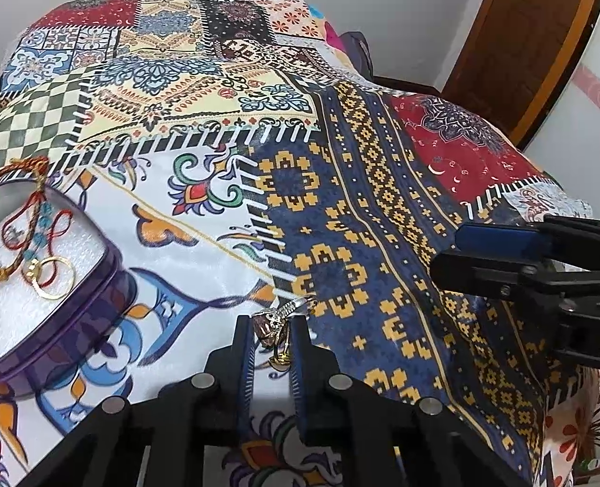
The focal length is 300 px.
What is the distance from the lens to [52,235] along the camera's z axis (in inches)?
3.77

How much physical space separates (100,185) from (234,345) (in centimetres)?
12.7

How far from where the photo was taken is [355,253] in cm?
16.3

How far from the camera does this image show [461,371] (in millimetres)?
131

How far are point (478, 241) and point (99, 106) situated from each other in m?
0.27

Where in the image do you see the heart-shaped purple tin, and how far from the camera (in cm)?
(90, 326), 8.7 cm

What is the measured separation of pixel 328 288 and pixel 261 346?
0.149 ft

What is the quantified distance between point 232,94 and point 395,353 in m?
0.20

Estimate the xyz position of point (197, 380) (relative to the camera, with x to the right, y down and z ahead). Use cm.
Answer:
(-2.9, 3.9, 7.4)

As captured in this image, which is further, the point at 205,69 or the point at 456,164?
the point at 456,164

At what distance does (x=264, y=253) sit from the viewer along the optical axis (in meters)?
0.15

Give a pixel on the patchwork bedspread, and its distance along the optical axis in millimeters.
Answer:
[368,210], 196 millimeters

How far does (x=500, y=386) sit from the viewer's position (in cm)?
12.9

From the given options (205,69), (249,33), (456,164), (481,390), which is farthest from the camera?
(249,33)

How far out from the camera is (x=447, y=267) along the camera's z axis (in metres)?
0.12

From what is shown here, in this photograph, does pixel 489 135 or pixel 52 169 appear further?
pixel 489 135

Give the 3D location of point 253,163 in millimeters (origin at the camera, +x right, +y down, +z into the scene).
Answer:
(-28, -50, 177)

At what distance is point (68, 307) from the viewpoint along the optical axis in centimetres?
7.4

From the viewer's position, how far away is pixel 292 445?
9.7 centimetres
